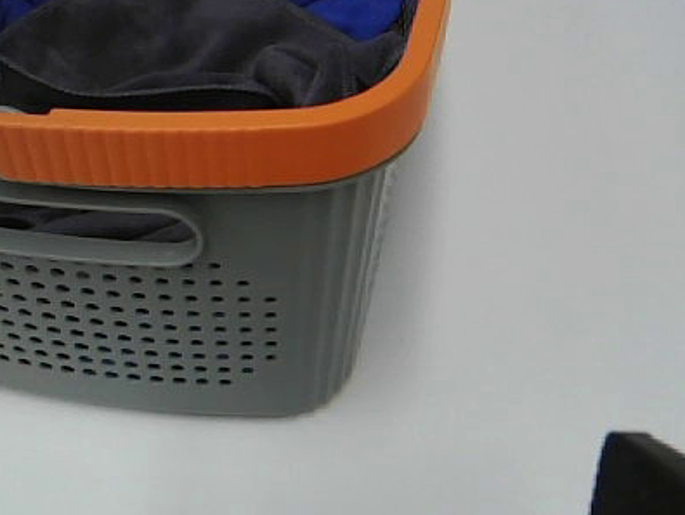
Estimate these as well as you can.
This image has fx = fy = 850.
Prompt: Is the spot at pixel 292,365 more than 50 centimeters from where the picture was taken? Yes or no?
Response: no

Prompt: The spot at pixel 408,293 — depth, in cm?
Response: I'd estimate 46.8 centimeters.

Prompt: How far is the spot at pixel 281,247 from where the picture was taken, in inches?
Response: It's roughly 11.9 inches from the lens.

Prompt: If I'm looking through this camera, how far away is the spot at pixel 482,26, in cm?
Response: 64.3 centimeters or so.

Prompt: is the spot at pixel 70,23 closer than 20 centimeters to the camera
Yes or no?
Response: no

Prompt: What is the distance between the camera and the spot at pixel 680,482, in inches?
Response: I'd estimate 4.1 inches.

